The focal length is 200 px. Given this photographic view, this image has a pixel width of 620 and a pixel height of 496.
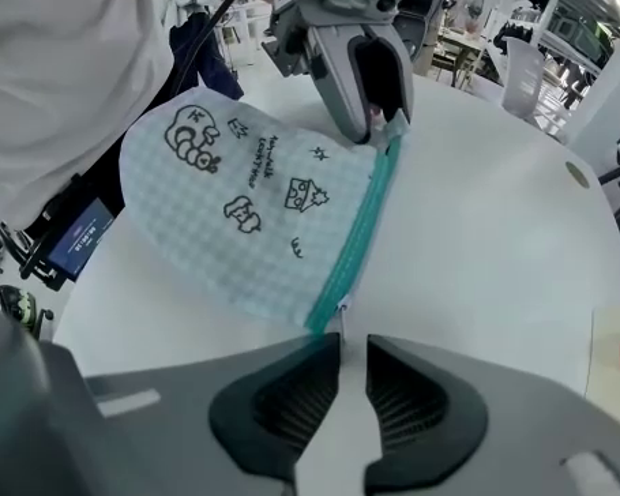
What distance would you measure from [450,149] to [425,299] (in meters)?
0.172

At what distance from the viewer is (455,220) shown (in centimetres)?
13.7

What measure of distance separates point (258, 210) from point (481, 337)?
161 mm

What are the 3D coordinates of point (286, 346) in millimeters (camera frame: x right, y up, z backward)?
(-12, -47, -95)

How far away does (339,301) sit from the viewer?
0.106 metres

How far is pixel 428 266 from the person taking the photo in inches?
4.89

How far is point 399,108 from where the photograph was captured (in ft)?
0.479

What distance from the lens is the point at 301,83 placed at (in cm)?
24.6

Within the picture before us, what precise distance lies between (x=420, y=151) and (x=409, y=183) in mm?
52

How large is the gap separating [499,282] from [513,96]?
1.165 meters

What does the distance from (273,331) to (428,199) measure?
0.495 feet

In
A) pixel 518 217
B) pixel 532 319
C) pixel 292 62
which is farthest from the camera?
pixel 292 62

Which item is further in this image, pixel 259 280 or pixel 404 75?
pixel 404 75

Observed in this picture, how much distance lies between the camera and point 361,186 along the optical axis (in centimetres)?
12.0

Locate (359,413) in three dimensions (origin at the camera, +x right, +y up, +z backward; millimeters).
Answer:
(23, -90, -93)

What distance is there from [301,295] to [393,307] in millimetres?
56

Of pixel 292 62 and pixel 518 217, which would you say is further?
pixel 292 62

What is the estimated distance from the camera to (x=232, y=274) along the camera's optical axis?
0.112 m

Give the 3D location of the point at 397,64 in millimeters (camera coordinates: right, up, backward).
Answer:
(73, 169, -135)

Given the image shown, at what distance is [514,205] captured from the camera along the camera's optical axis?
0.453ft

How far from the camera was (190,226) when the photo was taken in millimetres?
110

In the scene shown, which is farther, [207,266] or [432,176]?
[432,176]

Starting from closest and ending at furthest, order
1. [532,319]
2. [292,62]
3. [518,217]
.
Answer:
[532,319], [518,217], [292,62]
